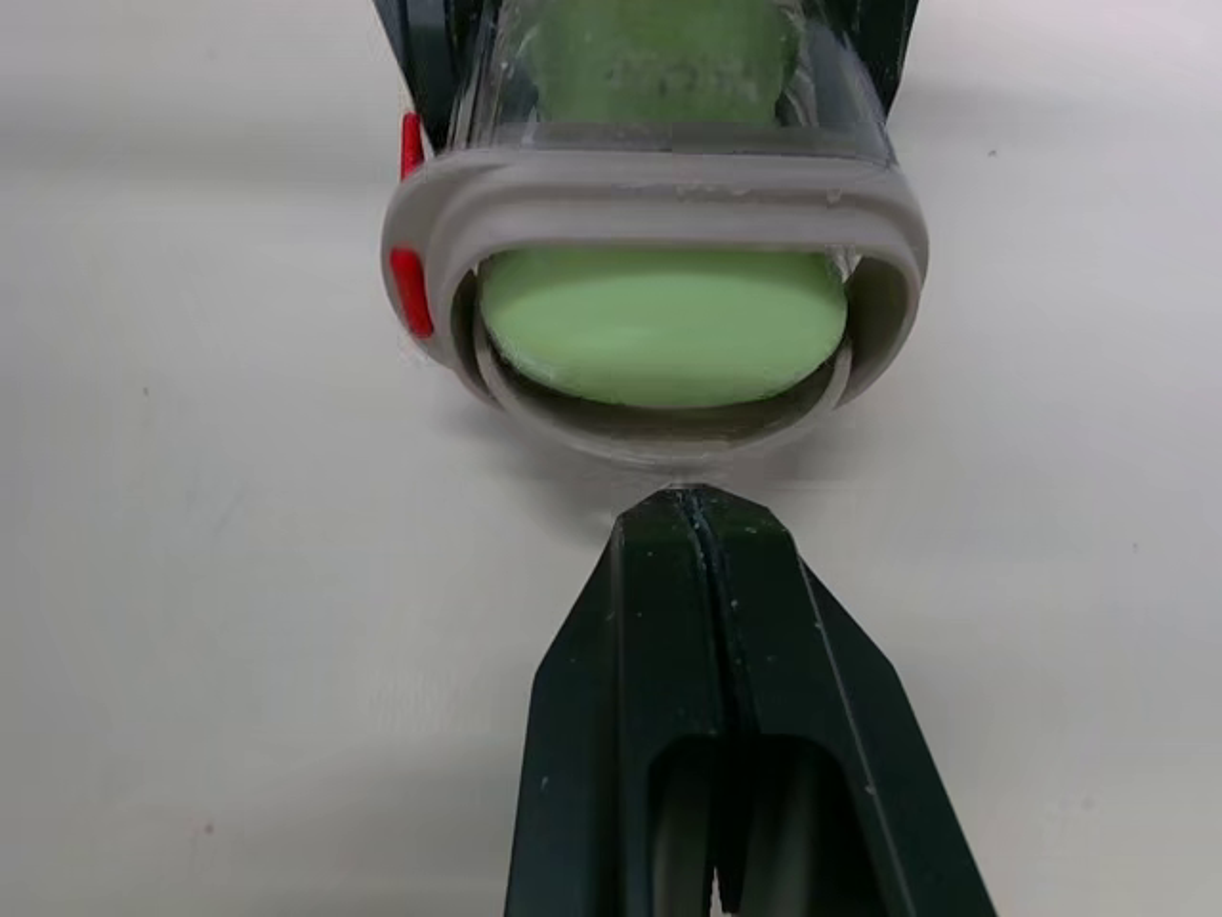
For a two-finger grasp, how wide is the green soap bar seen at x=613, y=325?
1.9 centimetres
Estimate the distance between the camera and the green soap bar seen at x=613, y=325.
9.0 centimetres
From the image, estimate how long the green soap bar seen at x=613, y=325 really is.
4.5 centimetres
